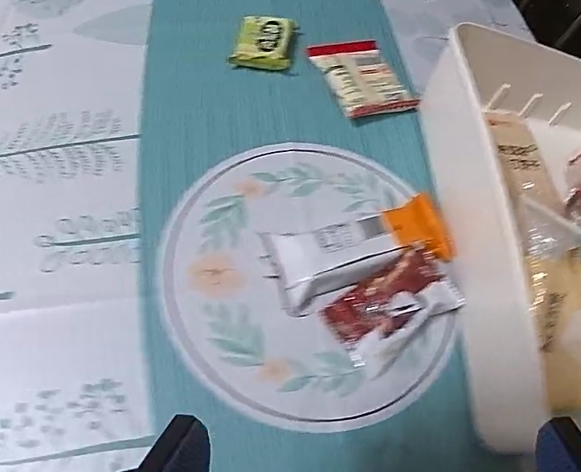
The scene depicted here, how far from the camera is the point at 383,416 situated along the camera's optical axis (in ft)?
0.950

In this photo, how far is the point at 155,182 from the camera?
337 mm

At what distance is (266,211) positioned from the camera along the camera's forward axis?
1.119ft

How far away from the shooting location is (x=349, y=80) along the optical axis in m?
0.395

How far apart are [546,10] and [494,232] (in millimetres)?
638

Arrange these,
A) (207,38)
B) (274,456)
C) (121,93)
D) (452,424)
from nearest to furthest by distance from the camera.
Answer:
(274,456), (452,424), (121,93), (207,38)

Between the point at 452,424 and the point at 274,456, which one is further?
the point at 452,424

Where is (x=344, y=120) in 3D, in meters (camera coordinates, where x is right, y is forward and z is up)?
(0.042, 0.393, 0.094)

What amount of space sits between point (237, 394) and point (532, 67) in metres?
0.361

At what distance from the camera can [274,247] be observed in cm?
31.8

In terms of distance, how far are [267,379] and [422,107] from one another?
258mm

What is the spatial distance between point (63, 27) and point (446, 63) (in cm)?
33.6

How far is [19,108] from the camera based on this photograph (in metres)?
0.347

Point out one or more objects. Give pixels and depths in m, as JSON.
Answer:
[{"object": "bench", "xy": [47, 311], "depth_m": 0.283}]

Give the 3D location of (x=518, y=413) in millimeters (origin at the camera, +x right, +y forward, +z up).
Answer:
(125, 239, -97)

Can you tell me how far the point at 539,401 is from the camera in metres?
0.218

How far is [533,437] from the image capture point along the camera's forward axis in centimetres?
22.5

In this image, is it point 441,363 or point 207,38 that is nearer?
point 441,363
